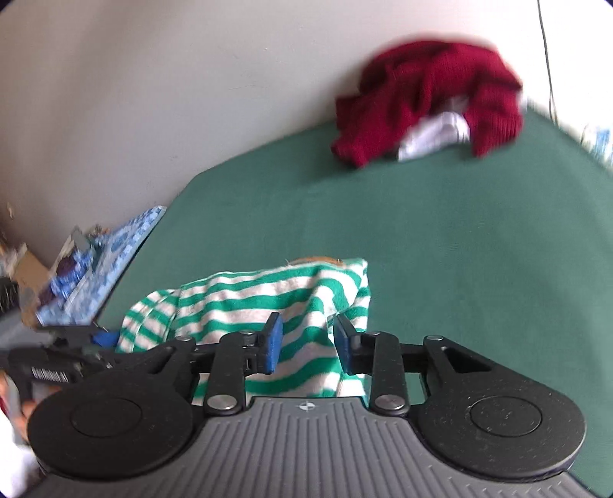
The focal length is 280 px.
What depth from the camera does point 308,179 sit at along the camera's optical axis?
38.4 cm

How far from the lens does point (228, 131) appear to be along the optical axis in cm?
59.2

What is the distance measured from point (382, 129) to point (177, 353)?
1.139ft

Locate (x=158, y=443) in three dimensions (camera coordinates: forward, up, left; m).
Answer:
(0.041, -0.035, 0.028)

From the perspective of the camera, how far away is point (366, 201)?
0.293m

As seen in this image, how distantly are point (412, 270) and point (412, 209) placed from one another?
2.92 inches

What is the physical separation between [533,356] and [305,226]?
0.250 m

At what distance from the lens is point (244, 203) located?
16.53 inches

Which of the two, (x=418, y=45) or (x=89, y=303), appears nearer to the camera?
(x=418, y=45)

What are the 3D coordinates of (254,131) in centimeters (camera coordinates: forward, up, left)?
(58.7, 28.6, 11.6)

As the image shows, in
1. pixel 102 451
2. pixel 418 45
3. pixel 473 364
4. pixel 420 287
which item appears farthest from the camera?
pixel 418 45

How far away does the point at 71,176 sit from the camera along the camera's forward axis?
70.3cm

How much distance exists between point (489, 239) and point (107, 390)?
243mm

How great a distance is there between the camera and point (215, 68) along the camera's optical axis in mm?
487

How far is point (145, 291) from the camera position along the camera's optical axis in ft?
1.240

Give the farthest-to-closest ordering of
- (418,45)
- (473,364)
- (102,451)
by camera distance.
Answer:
(418,45) → (473,364) → (102,451)

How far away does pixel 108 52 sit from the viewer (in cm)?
42.9

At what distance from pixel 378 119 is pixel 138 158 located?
64.6 cm

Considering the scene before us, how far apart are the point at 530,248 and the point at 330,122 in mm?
479

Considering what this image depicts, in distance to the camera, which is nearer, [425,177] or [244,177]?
[425,177]

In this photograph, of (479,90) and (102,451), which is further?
(479,90)

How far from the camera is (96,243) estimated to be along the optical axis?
683mm

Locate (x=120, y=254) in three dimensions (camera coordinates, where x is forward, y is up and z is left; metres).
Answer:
(0.562, 0.012, 0.428)
